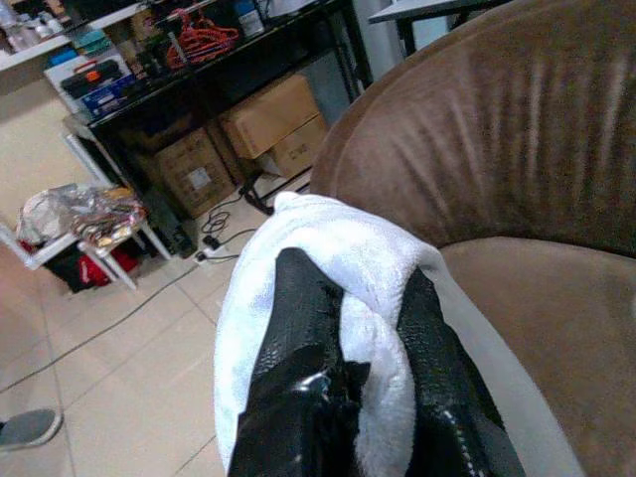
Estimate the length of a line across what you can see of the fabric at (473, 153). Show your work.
True size ≈ 37.6 cm
Opposite edges: (473, 20), (473, 238)
Size in the image = 238 − 20 = 218 px
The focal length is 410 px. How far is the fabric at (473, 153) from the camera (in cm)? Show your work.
Depth = focal length × true size ÷ size in the image = 410 × 37.6 ÷ 218 = 70.7 cm
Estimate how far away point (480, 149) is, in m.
0.674
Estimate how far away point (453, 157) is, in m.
0.691
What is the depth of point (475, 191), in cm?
70.4
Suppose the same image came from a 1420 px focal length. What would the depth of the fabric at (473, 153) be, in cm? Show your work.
Depth = focal length × true size ÷ size in the image = 1420 × 37.6 ÷ 218 = 244.9 cm
